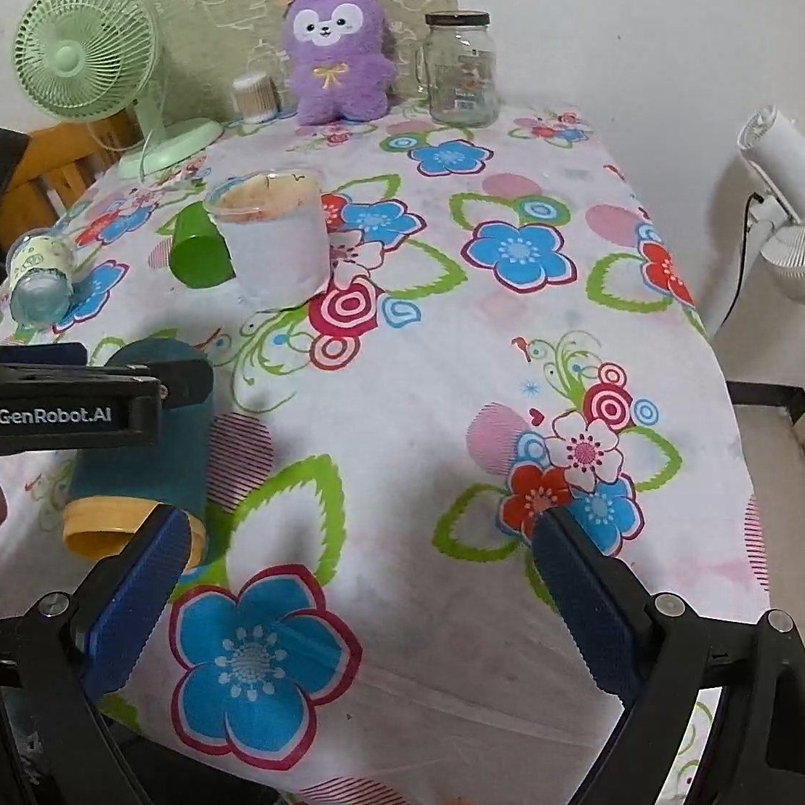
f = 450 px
Prompt: Which way along the image's horizontal axis does the cup need to go to meet the green fan? Reply with left or right.
Response: Left

Prompt: To place the cup at the green fan, would a person move it down or up in the picture?
Response: Up

Prompt: Is the width of the cup larger than 3 inches? Write 1 for yes and 0 for no.
Response: 0

